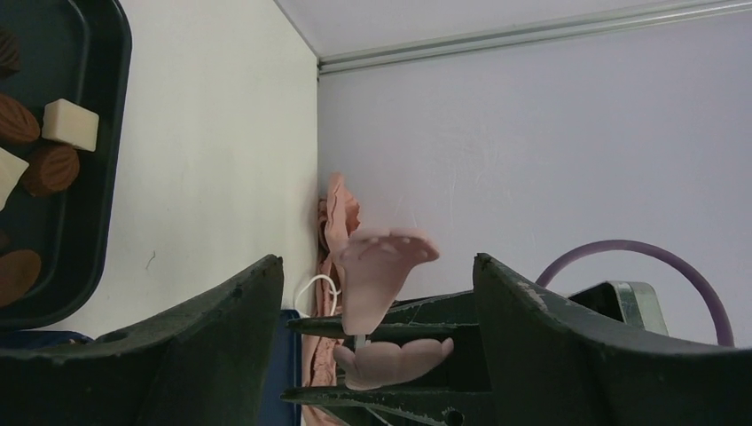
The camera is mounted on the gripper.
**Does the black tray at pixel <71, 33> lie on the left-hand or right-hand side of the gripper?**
left

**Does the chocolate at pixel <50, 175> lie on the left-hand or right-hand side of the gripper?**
left

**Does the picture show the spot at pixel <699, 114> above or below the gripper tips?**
above

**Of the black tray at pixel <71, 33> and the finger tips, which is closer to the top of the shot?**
the black tray at pixel <71, 33>

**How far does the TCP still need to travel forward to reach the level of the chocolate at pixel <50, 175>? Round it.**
9 cm

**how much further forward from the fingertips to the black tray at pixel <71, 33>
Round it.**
19 cm

